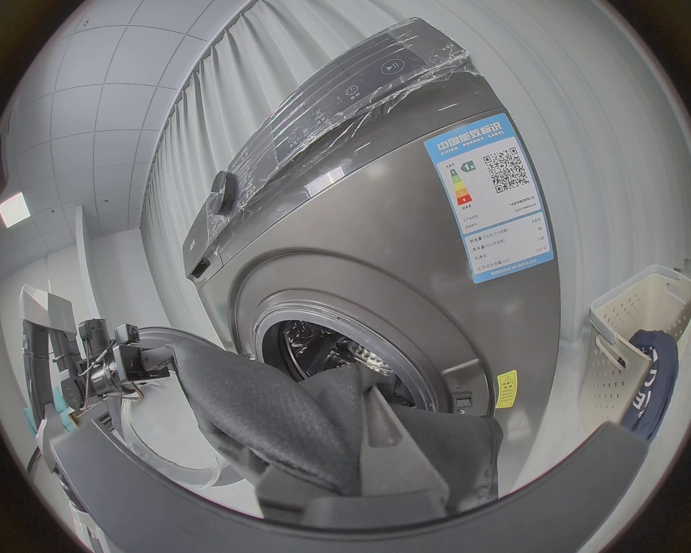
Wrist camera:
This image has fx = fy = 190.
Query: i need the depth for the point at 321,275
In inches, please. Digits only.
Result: 7.9
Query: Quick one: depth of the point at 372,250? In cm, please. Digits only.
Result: 15.6
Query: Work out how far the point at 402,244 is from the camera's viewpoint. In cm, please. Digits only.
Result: 14.3
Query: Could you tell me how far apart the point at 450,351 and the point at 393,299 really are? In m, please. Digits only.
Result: 0.076
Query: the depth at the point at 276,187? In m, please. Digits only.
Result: 0.173
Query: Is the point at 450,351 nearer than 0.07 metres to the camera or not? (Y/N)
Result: N
